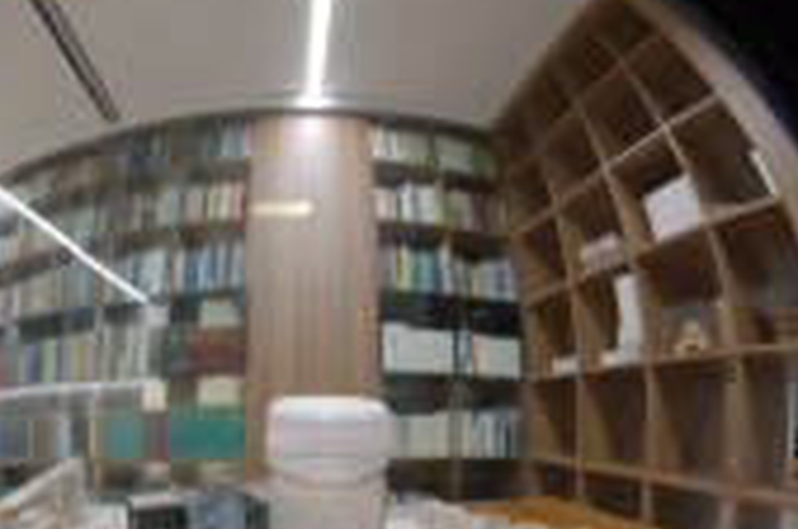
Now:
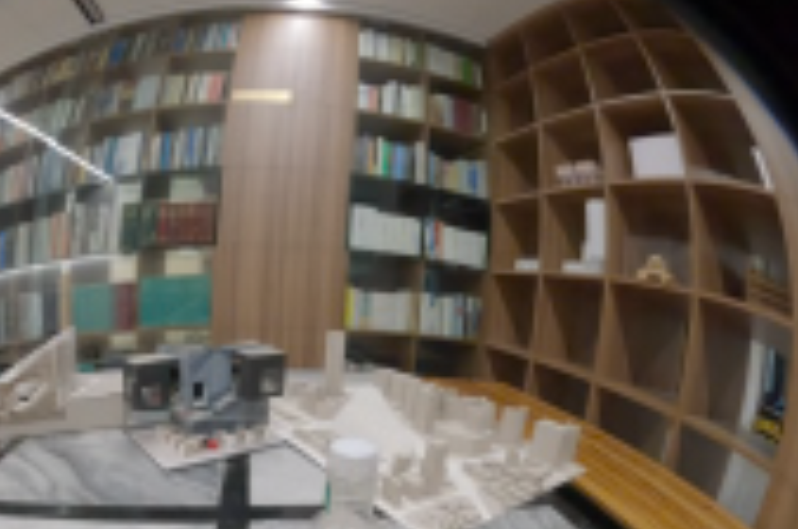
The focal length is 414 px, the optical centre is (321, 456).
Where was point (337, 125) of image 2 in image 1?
[359, 236]
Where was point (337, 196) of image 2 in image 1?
[366, 314]
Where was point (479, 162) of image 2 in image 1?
[504, 262]
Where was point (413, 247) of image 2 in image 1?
[447, 364]
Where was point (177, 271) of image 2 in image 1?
[211, 400]
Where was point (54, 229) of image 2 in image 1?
[82, 347]
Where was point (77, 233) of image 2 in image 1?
[106, 354]
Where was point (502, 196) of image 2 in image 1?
[531, 294]
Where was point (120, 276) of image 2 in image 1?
[152, 403]
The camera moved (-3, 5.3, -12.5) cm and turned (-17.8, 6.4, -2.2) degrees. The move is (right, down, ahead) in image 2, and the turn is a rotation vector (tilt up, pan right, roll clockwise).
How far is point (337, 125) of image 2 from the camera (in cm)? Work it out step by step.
Same point in image 1: (359, 236)
Lens distortion: too large to triangulate
Depth ≈ 186.2 cm
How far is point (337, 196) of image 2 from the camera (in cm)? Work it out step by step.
Same point in image 1: (366, 314)
Lens distortion: too large to triangulate
Depth ≈ 205.7 cm
